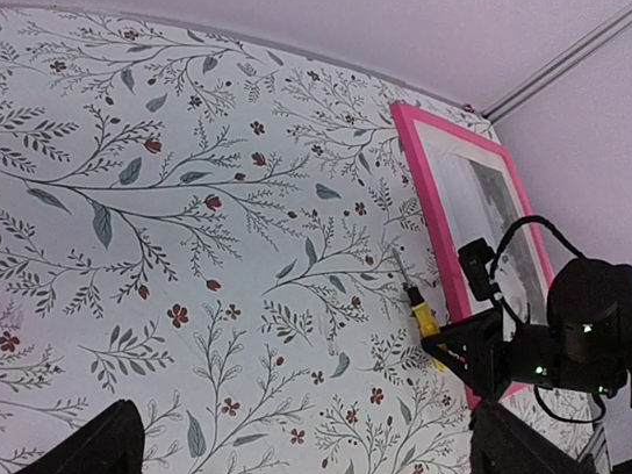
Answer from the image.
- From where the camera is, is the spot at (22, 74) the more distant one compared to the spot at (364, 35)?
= No
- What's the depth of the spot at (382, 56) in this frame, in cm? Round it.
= 58
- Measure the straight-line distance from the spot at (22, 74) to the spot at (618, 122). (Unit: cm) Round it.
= 93
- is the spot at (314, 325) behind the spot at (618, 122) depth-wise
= No
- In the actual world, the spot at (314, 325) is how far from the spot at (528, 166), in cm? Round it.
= 68
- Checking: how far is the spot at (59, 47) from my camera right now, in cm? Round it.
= 30
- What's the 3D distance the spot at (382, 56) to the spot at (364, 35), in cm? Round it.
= 6
